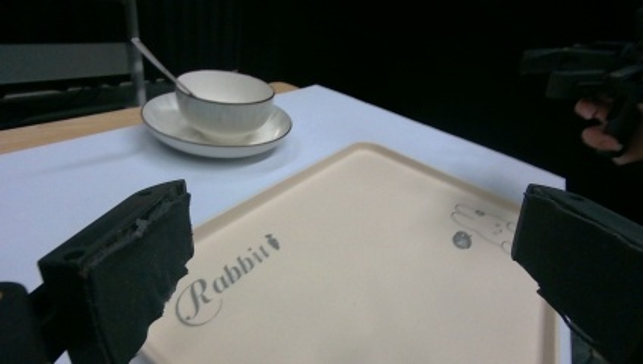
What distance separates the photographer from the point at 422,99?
110.8 centimetres

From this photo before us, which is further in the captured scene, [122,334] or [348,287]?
[348,287]

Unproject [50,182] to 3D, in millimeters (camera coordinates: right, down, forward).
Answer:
(-245, 0, 296)

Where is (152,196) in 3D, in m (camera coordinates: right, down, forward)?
(-0.040, 0.003, 0.077)

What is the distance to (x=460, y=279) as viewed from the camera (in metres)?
0.29

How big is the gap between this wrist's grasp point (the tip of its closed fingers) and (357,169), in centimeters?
31.3

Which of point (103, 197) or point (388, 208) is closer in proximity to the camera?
point (103, 197)

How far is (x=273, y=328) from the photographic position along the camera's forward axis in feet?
0.70

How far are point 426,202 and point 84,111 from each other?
6.480ft

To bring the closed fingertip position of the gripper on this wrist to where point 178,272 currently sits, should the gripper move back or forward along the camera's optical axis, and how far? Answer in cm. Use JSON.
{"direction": "back", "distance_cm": 3.2}

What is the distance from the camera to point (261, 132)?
0.44m

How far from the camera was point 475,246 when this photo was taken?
1.084ft

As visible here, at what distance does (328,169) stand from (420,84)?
824 mm

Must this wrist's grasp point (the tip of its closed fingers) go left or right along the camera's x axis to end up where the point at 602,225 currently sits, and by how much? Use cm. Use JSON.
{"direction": "right", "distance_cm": 4.8}

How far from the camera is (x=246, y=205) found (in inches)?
11.98

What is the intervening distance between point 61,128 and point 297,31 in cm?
120.0

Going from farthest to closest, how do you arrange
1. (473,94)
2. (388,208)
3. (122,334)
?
(473,94)
(388,208)
(122,334)

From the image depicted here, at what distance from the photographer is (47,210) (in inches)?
10.49

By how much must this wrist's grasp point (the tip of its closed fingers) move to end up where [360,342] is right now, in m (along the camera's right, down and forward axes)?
(0.016, 0.098, 0.103)

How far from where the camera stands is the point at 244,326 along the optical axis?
0.689 feet

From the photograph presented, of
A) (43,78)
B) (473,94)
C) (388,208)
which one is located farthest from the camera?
(43,78)

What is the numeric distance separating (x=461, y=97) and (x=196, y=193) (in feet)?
3.04

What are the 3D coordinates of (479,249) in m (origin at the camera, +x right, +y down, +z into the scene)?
(0.158, 0.067, 0.327)

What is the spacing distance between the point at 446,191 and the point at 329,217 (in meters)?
0.17

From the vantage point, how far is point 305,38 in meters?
1.42

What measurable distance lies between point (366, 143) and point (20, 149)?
41.3 centimetres

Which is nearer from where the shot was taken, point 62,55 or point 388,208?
point 388,208
